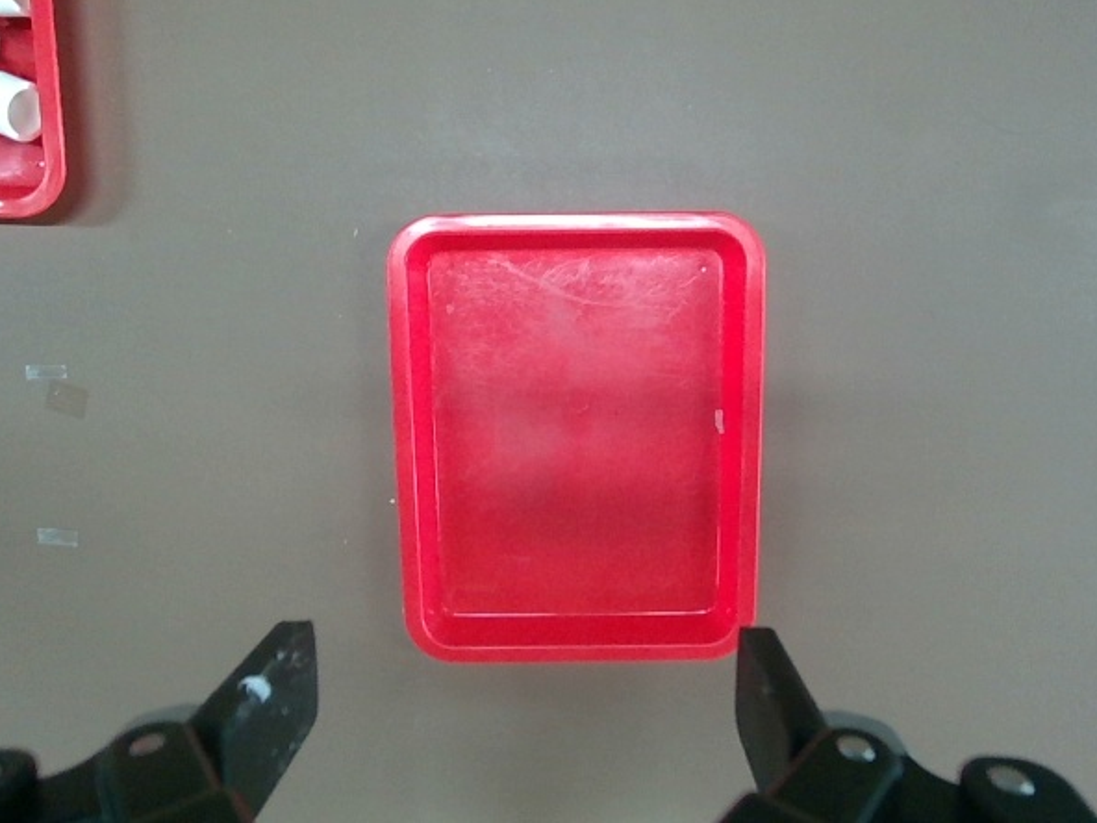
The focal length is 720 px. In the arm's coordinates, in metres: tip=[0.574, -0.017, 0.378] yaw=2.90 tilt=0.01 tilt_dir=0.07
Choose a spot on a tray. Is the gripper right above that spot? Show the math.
Tray: pixel (579, 351)
Spot straight below the gripper: (566, 399)
Gap right in the image ≈ 0.010 m
Gap up in the image ≈ 0.036 m
Image right, in the arm's axes = (cos(yaw), sin(yaw)) = (cos(2.90), sin(2.90)) = (-0.971, 0.239)
Image up, in the arm's axes = (-sin(yaw), cos(yaw)) = (-0.239, -0.971)
Move = gap right · image right + gap up · image up = 0.010 · (-0.971, 0.239) + 0.036 · (-0.239, -0.971) = (-0.018, -0.033) m
Target = tip + move = (0.574, -0.017) + (-0.018, -0.033) = (0.556, -0.050) m
Length of the move = √((-0.018)² + (-0.033)²) = 0.038 m
Lined up (within 0.02 m)? 0.038 ≥ 0.02, so no
